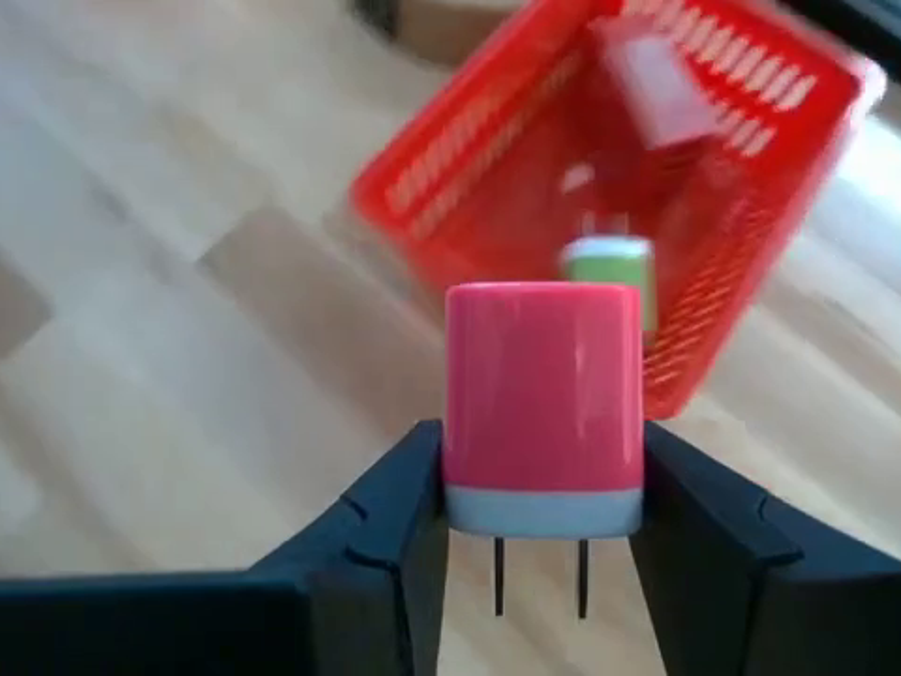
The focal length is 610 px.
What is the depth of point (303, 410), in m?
0.213
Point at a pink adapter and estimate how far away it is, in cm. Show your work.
Position in the image: (543, 337)
Edges: (443, 448), (641, 448)
Size in the image = 641 - 443 = 198 px
Real size: about 2.7 cm
Depth = focal length * real size / size in the image = 610 * 2.7 / 198 = 8.3 cm
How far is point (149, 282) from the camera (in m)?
0.223
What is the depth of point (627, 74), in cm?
21.2
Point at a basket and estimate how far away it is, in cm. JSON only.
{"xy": [457, 190], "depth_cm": 22.6}
